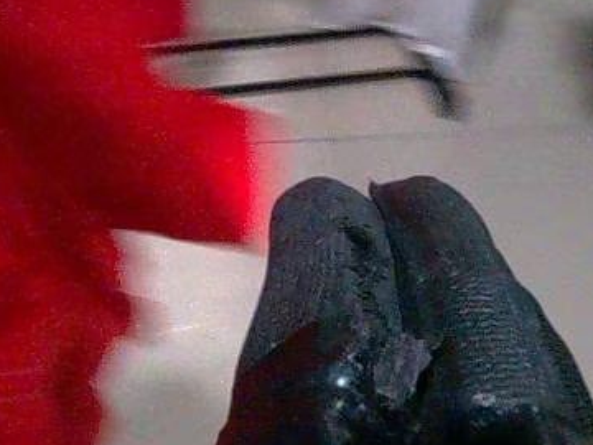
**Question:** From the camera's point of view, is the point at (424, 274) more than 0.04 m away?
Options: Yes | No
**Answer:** Yes

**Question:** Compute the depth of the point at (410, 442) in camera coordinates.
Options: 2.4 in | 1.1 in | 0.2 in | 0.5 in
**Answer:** 2.4 in

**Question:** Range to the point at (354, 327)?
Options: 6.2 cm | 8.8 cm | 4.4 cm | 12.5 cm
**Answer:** 6.2 cm

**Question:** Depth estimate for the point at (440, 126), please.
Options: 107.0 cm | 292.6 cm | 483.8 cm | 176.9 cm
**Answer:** 107.0 cm

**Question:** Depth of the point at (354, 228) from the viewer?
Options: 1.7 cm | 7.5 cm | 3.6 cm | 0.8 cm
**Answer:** 7.5 cm

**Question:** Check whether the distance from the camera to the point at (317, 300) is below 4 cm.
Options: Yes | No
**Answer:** No

